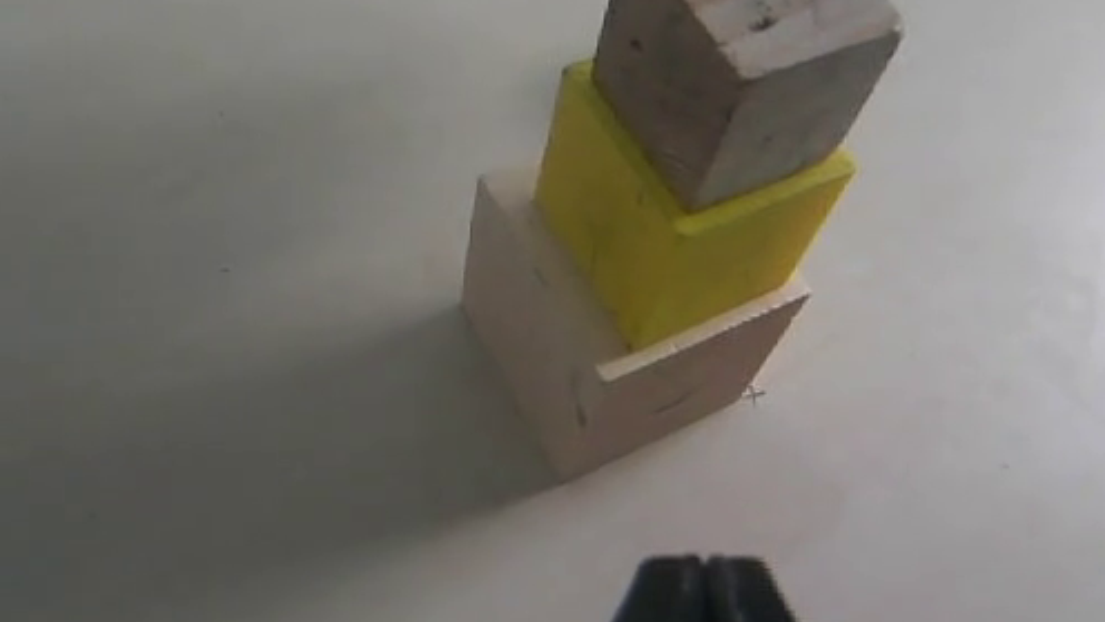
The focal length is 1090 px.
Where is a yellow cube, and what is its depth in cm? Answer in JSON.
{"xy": [665, 264], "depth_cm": 28.2}
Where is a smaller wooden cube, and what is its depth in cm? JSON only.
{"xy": [595, 397], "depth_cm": 32.2}
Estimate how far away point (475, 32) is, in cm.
46.1
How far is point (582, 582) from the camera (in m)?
0.362
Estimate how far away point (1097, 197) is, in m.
0.510
